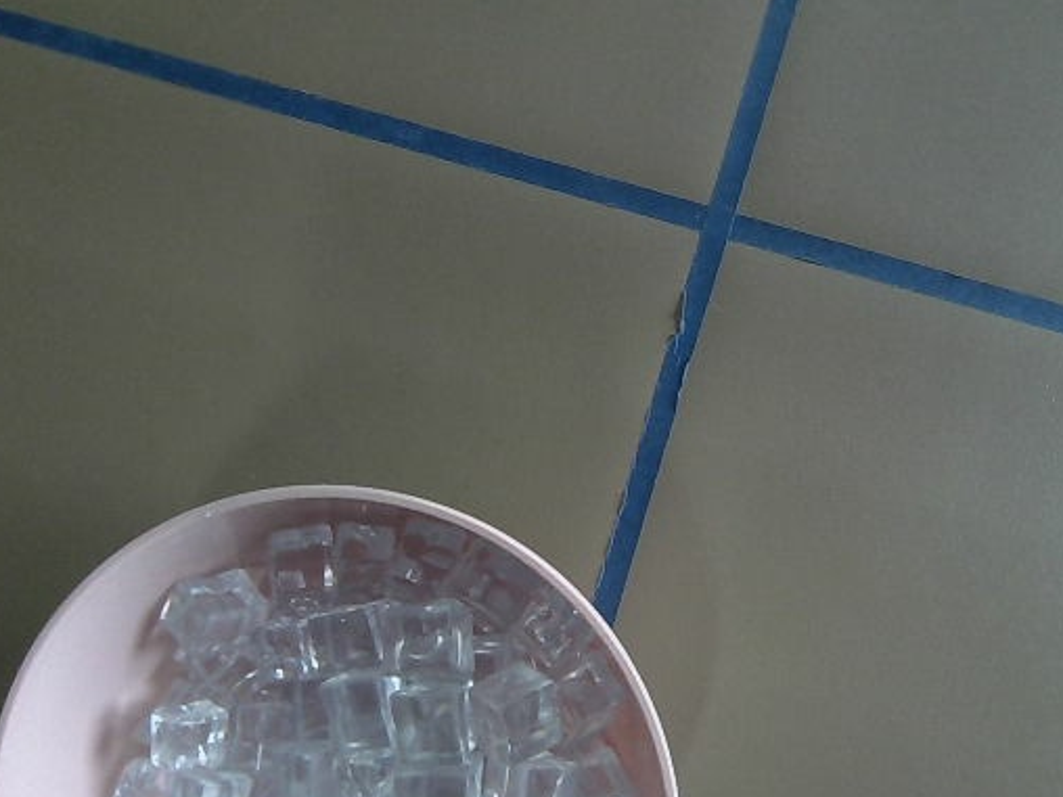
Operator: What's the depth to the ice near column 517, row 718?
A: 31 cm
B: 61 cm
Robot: A
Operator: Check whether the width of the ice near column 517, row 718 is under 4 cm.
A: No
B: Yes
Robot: B
